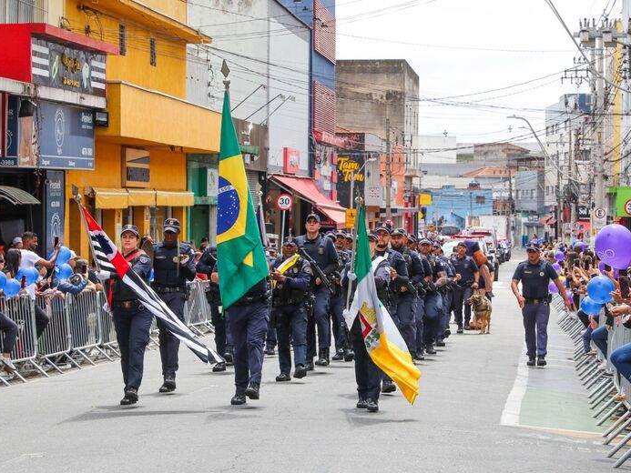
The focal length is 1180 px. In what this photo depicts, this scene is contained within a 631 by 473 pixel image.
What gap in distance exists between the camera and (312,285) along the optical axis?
16080 mm

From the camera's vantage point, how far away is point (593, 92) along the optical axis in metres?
58.1

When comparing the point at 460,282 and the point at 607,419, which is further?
the point at 460,282

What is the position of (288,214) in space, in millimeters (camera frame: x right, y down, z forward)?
(-1158, -946, 50113)

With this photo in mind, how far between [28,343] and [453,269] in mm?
11078

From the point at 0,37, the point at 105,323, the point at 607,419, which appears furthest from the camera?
the point at 0,37

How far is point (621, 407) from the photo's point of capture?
1308cm

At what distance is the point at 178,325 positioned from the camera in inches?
502

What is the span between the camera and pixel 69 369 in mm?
16952

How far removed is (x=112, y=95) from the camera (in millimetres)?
27609

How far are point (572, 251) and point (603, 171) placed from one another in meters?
15.0

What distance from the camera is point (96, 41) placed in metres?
26.1

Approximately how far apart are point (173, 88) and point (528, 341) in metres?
19.7

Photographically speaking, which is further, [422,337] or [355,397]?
[422,337]

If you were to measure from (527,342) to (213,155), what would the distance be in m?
20.9

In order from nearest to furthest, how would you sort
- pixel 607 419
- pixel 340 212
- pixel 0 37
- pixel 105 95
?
pixel 607 419 → pixel 0 37 → pixel 105 95 → pixel 340 212

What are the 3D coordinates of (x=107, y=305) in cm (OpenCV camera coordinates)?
(-217, 72, 1240)

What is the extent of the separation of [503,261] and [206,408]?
68.4 meters

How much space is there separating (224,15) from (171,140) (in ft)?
41.2

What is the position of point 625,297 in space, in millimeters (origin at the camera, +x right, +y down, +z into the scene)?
(3076, 611, 11704)

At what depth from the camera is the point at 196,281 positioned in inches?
954

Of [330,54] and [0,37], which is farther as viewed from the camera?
[330,54]

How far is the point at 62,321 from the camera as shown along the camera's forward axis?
55.4 feet
